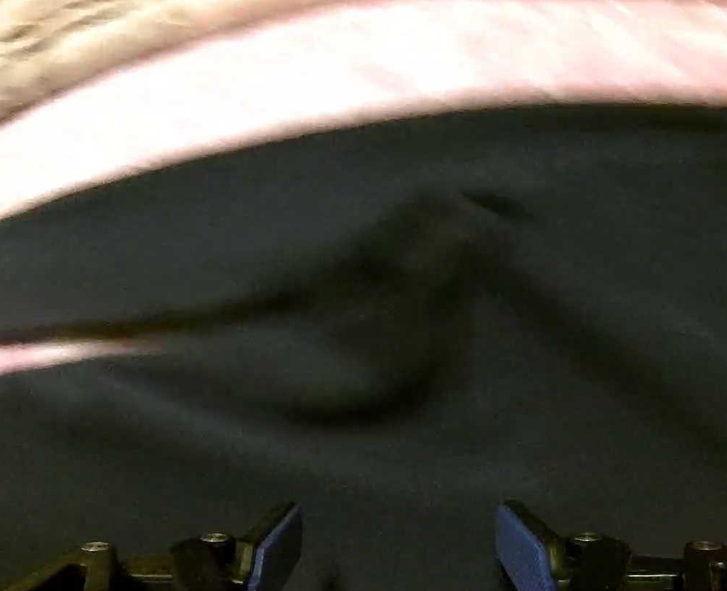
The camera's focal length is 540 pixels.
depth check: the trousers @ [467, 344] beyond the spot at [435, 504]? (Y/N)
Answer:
Y
